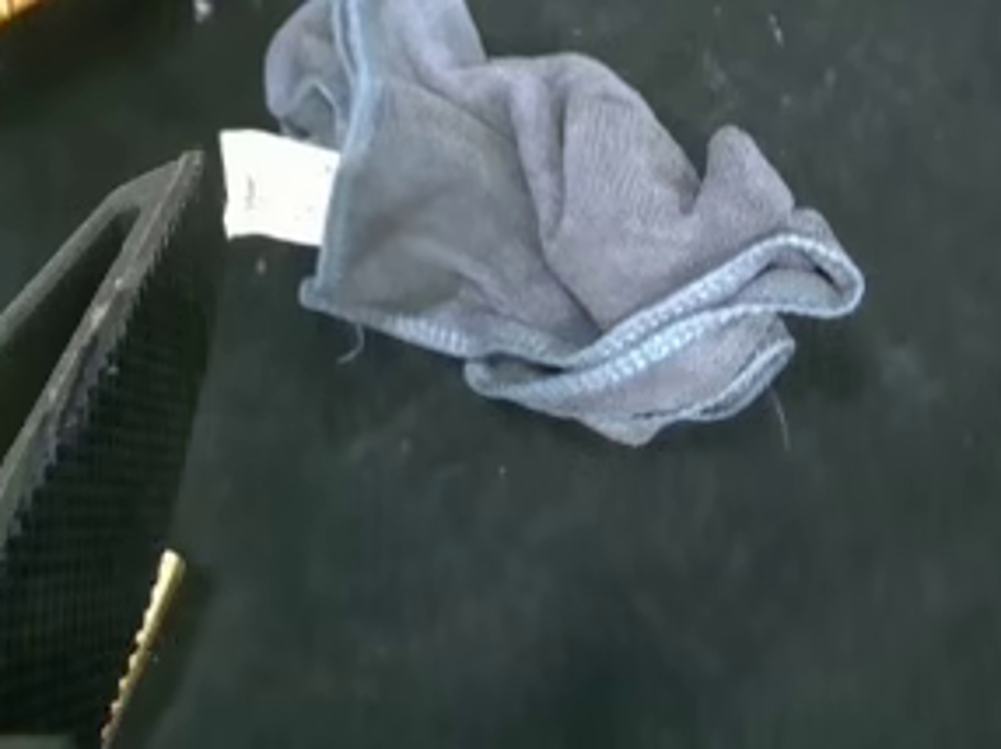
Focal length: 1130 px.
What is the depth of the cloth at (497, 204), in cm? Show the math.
Real size ~ 15.5 cm
Edge pixels: (267, 78), (786, 362)
Size in pixels = sqrt((786 - 267)**2 + (362 - 78)**2) = 592 px
Depth = focal length * real size / size in pixels = 1130 * 15.5 / 592 = 29.6 cm
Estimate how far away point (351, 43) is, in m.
0.285
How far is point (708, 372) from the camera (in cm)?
27.3
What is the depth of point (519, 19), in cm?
34.3
